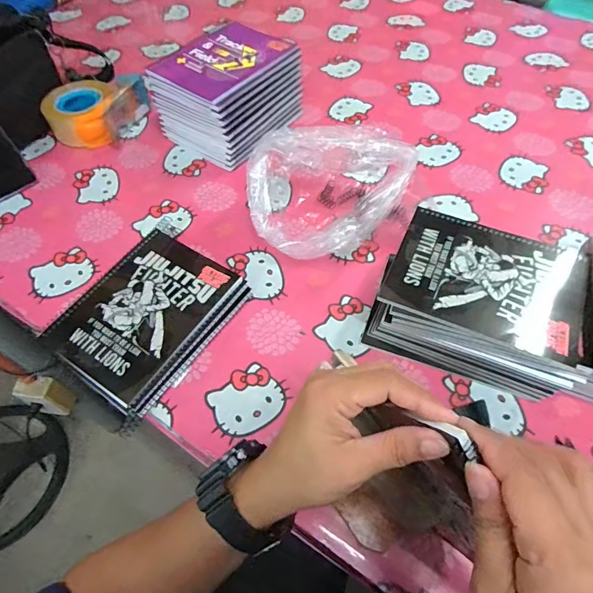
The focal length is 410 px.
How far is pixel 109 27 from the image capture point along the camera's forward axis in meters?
0.965

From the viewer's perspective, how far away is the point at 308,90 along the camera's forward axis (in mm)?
784

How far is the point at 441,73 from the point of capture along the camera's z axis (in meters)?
0.818

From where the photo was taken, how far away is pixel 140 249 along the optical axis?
21.13 inches

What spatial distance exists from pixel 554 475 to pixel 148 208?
23.29 inches

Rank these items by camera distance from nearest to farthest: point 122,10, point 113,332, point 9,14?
point 113,332
point 9,14
point 122,10

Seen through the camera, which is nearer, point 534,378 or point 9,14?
point 534,378

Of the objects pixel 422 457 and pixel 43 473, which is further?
pixel 43 473

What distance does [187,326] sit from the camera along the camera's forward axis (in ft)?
1.563

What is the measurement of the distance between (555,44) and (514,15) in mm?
143

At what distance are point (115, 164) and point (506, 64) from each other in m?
0.792

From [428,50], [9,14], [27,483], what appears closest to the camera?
[9,14]

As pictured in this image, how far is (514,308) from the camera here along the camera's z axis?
427mm

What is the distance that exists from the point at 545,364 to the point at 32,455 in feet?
4.337

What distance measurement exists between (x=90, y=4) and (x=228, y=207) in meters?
0.842

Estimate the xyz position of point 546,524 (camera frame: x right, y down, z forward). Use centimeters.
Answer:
(10.5, 9.6, 17.2)

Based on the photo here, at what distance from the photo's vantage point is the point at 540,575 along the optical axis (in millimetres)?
166

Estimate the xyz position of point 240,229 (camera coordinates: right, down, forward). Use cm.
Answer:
(-8.3, -9.9, 60.4)

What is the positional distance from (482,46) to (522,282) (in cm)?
69.6

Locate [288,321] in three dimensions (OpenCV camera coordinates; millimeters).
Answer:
(-10, 32, 515)

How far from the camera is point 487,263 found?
1.505 ft

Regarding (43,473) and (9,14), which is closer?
(9,14)

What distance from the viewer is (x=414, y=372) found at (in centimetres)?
47.5
